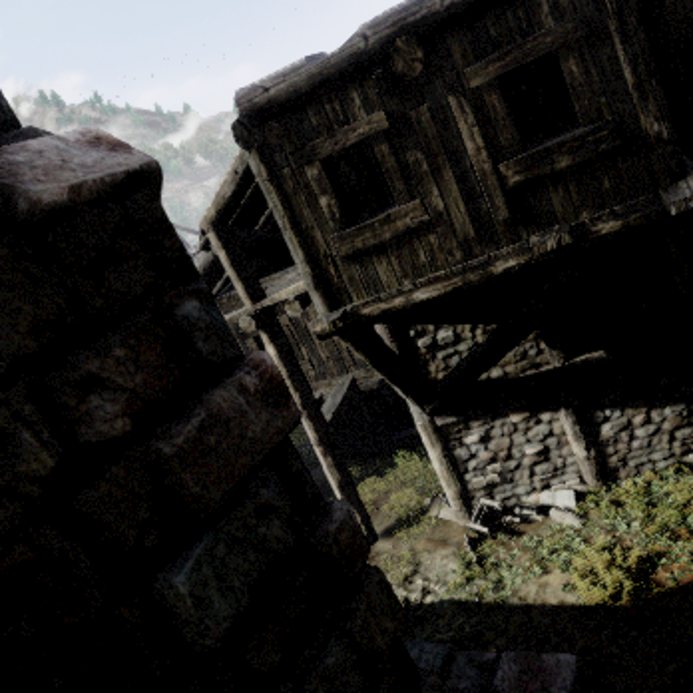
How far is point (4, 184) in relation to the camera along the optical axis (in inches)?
90.9

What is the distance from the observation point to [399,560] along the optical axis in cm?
1195

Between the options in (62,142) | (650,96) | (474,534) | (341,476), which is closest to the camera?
(62,142)

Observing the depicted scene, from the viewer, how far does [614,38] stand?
6679 millimetres

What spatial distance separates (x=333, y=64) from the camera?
7.56 metres

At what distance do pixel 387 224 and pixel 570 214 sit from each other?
2256mm

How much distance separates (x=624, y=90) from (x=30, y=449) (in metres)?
6.95

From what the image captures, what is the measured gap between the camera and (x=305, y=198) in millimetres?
8332

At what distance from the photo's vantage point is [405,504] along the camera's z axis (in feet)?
45.7

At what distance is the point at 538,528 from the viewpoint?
1073cm

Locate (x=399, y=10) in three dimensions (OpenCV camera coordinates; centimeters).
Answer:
(62, -378, 722)

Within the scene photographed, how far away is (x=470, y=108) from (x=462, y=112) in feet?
0.34

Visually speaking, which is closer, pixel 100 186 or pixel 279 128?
pixel 100 186

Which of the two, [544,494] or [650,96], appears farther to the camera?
[544,494]

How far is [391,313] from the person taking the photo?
848cm

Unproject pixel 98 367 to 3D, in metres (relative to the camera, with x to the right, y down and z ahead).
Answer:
(-0.88, 0.08, 2.40)

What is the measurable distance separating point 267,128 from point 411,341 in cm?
445

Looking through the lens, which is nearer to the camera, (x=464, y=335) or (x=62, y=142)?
(x=62, y=142)

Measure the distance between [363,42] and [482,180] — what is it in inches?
81.8

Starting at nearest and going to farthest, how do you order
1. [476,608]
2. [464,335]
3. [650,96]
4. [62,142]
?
[62,142], [650,96], [476,608], [464,335]

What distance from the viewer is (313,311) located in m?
14.1

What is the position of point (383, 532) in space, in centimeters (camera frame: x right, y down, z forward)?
(81, 392, 1334)

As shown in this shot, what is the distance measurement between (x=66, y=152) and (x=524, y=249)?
6.07 m
